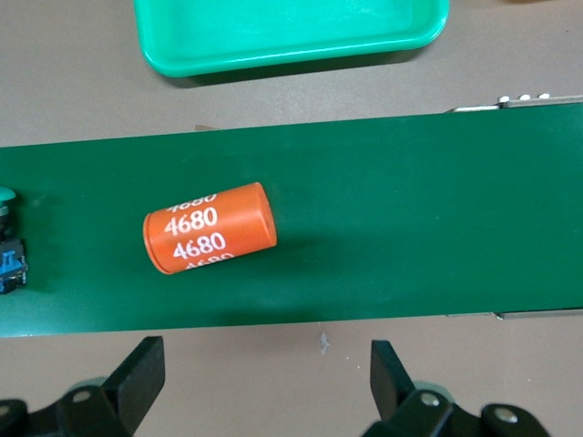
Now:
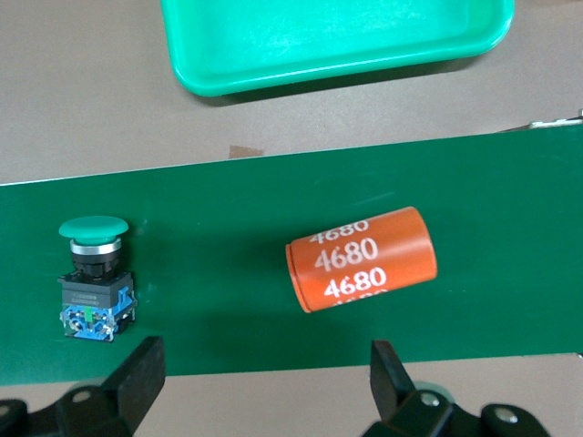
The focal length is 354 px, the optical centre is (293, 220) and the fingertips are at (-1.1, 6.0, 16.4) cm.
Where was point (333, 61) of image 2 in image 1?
[290, 49]
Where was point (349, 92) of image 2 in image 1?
[305, 78]
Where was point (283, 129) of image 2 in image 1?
[245, 111]
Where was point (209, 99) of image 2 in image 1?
[175, 80]
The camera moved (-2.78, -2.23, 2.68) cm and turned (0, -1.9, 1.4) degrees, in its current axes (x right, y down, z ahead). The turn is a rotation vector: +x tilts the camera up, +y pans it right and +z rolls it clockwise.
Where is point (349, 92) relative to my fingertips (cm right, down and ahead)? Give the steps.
In image 1: (305, 78)
Lens distortion: small
Without the rotation = (305, 78) rotated by (0, 1.9, -1.4) degrees = (313, 77)
Shift in x = 313 - 349 = -36 px
Pixels from centre = 313 - 293 = 20 px
Depth = (focal length * move right - pixels from centre * move ahead) / shift = (354 * (-2.78) - 20 * 2.68) / (-36) = (-984.12 - 53.6) / (-36) = -1037.72 / (-36) = 28.8 cm
Right of the camera = (x - centre x) * depth / focal length = (349 - 293) * 28.8 / 354 = 4.6 cm
Down from the camera = (y - centre y) * depth / focal length = (92 - 220) * 28.8 / 354 = -10.4 cm
Offset = (right, down, depth) - fingertips = (4.6, -10.4, 28.8) - (-1.1, 6.0, 16.4) = (5.7, -16.4, 12.4) cm
Between the fingers? no
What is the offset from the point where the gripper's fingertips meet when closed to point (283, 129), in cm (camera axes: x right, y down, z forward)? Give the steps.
In image 1: (245, 111)
Lens distortion: small
Without the rotation = (245, 111) rotated by (0, 1.9, -1.4) degrees = (254, 112)
Shift in x = 254 - 283 = -29 px
Pixels from centre = 254 - 293 = -39 px
Depth = (focal length * move right - pixels from centre * move ahead) / shift = (354 * (-2.78) - (-39) * 2.68) / (-29) = (-984.12 - (-104.52)) / (-29) = -879.6 / (-29) = 30.3 cm
Right of the camera = (x - centre x) * depth / focal length = (283 - 293) * 30.3 / 354 = -0.9 cm
Down from the camera = (y - centre y) * depth / focal length = (129 - 220) * 30.3 / 354 = -7.8 cm
Offset = (right, down, depth) - fingertips = (-0.9, -7.8, 30.3) - (-1.1, 6.0, 16.4) = (0.2, -13.8, 13.9) cm
Between the fingers? no
